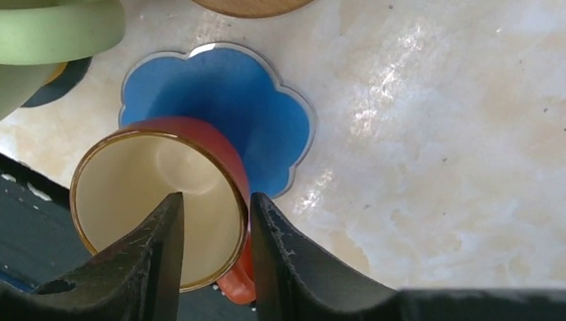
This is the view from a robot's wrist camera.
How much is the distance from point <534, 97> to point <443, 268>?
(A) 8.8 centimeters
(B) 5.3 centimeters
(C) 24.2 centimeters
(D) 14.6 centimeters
(A) 8.8 centimeters
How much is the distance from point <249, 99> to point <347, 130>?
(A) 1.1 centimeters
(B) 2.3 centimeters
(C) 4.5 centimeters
(C) 4.5 centimeters
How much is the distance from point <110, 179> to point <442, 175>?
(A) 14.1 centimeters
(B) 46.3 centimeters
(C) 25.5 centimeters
(A) 14.1 centimeters
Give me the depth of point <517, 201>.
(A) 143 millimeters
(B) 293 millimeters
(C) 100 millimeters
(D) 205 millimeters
(D) 205 millimeters
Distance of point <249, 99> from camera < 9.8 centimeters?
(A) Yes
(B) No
(B) No
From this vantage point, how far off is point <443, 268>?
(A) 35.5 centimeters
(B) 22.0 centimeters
(B) 22.0 centimeters
